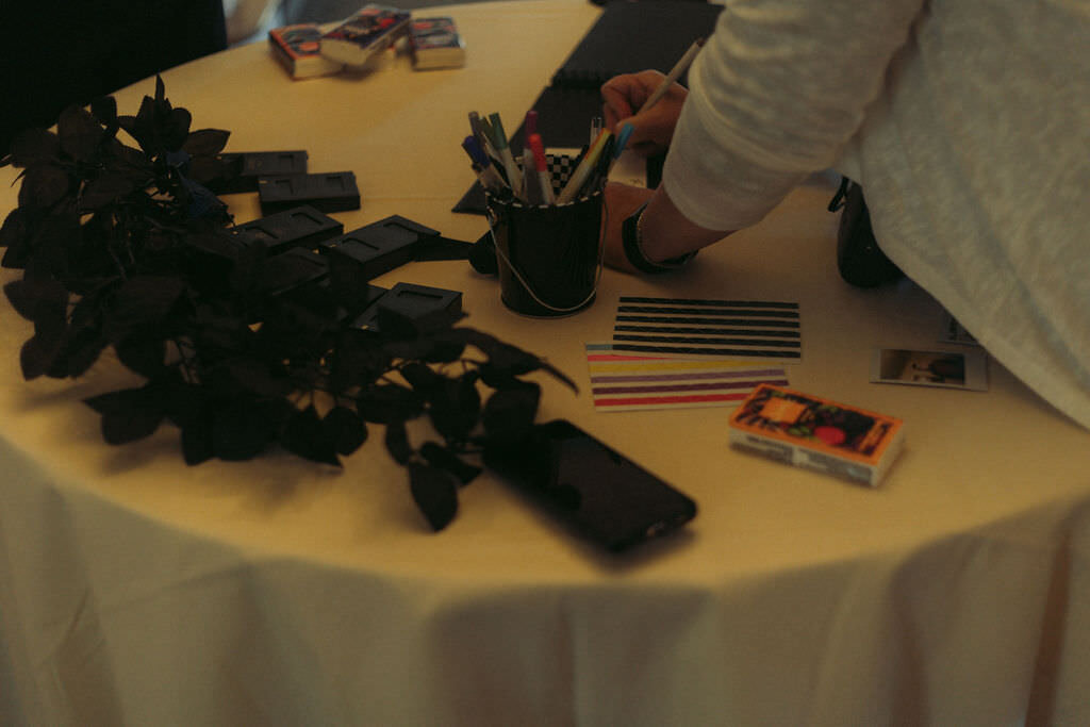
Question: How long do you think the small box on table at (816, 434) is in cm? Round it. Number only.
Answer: 11

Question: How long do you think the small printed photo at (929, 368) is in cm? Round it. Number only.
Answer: 8

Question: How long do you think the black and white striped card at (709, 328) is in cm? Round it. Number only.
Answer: 14

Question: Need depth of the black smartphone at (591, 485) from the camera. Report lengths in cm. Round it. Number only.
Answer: 96

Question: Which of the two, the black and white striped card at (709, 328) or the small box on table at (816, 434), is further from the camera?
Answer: black and white striped card

